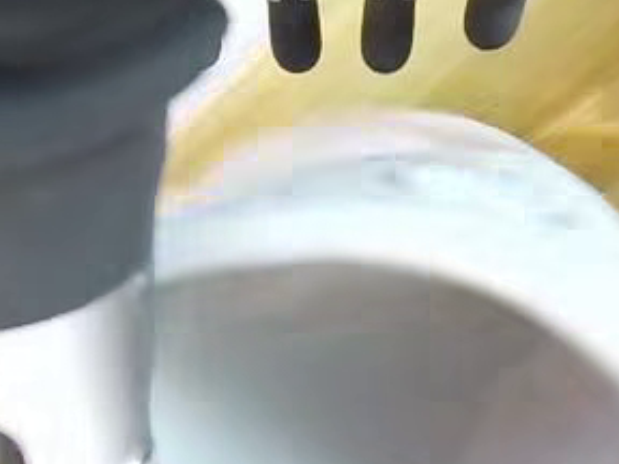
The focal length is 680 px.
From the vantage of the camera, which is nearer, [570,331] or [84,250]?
[84,250]

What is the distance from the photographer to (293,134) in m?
0.143

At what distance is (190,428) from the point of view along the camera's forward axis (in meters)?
0.126

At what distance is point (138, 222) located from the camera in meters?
0.067

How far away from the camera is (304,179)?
110 millimetres

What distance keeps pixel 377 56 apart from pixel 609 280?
0.070 meters

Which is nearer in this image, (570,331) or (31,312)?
(31,312)

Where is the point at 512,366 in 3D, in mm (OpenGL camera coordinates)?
(39, -26, -137)

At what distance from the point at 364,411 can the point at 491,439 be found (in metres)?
0.025

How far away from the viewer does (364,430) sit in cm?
14.2

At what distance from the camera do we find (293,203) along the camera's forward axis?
0.103m

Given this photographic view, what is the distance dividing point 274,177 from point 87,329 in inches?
1.81

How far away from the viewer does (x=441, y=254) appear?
11.1 centimetres

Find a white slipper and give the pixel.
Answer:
(465, 441)

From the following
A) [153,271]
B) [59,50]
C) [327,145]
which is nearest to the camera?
[59,50]

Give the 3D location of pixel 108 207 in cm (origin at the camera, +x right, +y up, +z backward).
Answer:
(-1.8, 0.2, -6.0)

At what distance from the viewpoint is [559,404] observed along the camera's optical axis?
135mm
